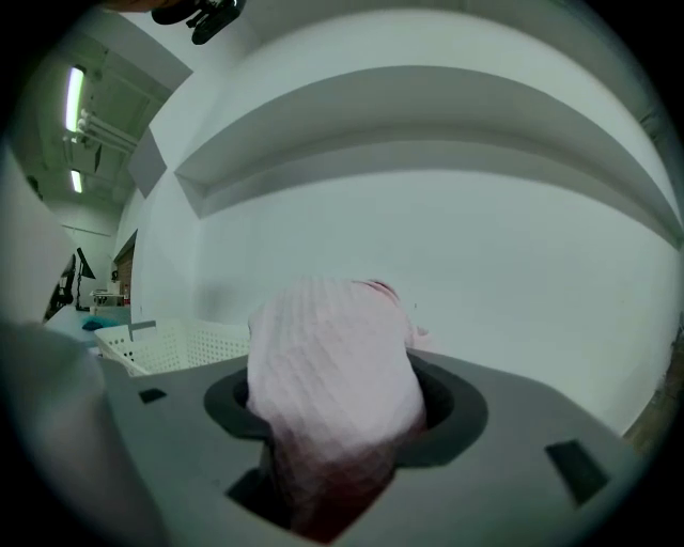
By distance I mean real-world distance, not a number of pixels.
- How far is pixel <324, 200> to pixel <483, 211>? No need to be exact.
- 35cm
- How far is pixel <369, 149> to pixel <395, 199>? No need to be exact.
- 16cm
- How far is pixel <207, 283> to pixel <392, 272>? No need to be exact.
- 57cm
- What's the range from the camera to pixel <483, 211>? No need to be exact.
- 26cm
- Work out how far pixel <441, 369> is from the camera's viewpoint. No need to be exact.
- 7cm
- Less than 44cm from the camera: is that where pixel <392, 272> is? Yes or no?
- yes
